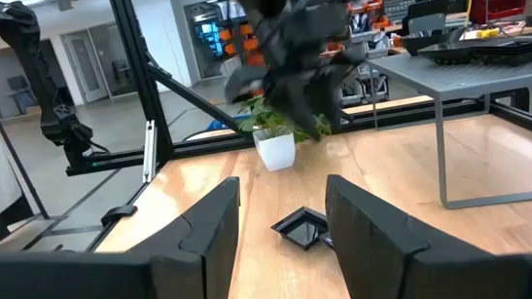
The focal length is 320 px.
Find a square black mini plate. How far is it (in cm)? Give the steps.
Location: (302, 225)
Edge pixels: (287, 239), (320, 213)
Span in the image = sqrt((320 - 287)^2 + (239 - 213)^2) = 42 px
True span: about 5.7 cm
Distance = focal length * true span / span in the image = 320 * 5.7 / 42 = 43.4 cm
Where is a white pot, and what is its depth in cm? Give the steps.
Location: (277, 147)
Edge pixels: (258, 152), (294, 146)
Span in the image = sqrt((294 - 258)^2 + (152 - 146)^2) = 36 px
True span: about 6.4 cm
Distance = focal length * true span / span in the image = 320 * 6.4 / 36 = 56.9 cm
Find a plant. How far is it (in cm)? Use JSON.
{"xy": [266, 119], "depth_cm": 56.4}
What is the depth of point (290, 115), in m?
0.359
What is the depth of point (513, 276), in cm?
3.8
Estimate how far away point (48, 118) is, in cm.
71.9
